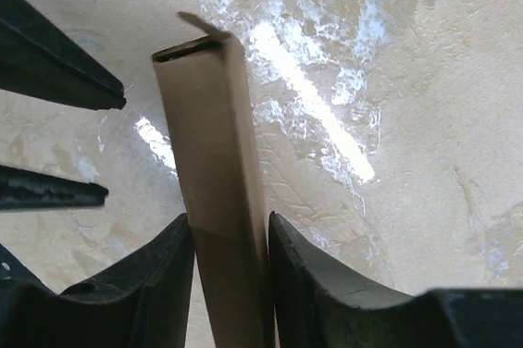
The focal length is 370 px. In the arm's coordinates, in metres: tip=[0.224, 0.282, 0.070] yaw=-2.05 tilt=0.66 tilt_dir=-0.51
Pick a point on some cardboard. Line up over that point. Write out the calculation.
Cardboard: at (201, 73)
Where the gripper would land: (230, 220)
Gap right in the picture ≈ -0.010 m
Gap up in the picture ≈ 0.057 m
Picture right, in the arm's axes = (cos(yaw), sin(yaw)) = (cos(-2.05), sin(-2.05)) = (-0.461, -0.887)
Picture up, in the arm's axes = (-sin(yaw), cos(yaw)) = (0.887, -0.461)
Move = gap right * picture right + gap up * picture up = -0.010 * (-0.461, -0.887) + 0.057 * (0.887, -0.461) = (0.055, -0.017) m
New position = tip + move = (0.224, 0.282) + (0.055, -0.017) = (0.279, 0.265) m
Distance to move = sqrt(0.055^2 + (-0.017)^2) = 0.058 m
Lined up to begin with (within 0.02 m)? 0.058 >= 0.02, so no
